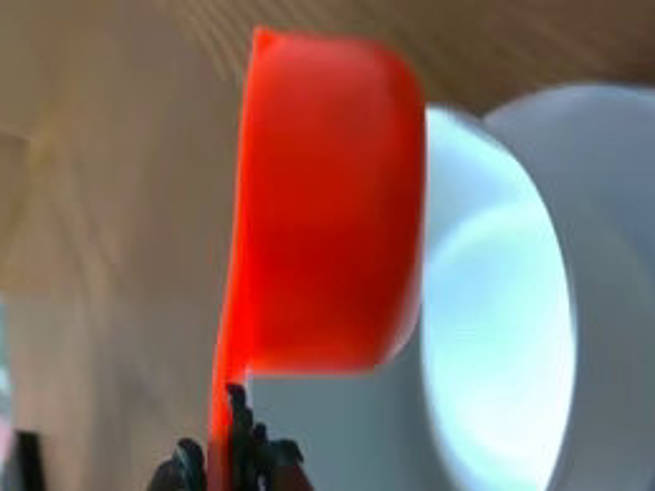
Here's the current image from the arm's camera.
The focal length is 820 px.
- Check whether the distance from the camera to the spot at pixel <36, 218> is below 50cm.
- no
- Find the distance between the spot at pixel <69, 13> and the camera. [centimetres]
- It's roughly 89.6cm from the lens.
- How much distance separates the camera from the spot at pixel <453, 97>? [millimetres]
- Somewhere near 328mm.
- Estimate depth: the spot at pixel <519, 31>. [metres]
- Approximately 0.307m.
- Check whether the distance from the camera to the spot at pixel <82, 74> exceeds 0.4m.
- yes
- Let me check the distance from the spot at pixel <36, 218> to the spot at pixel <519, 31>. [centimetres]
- That's roughly 71.0cm.
